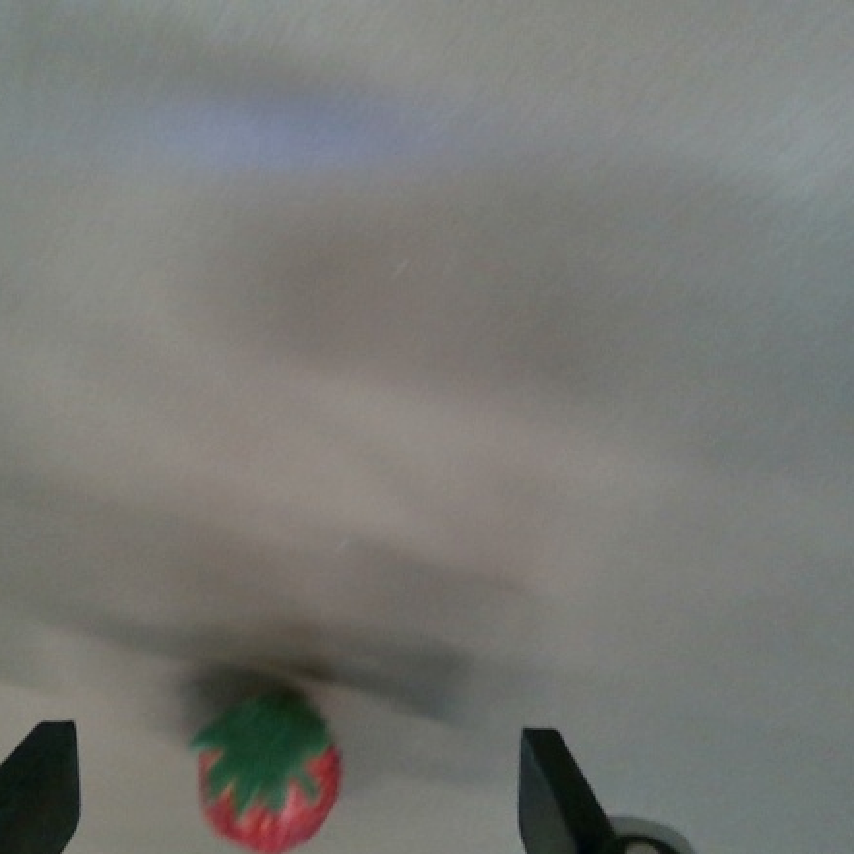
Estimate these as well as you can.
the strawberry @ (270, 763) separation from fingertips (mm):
13
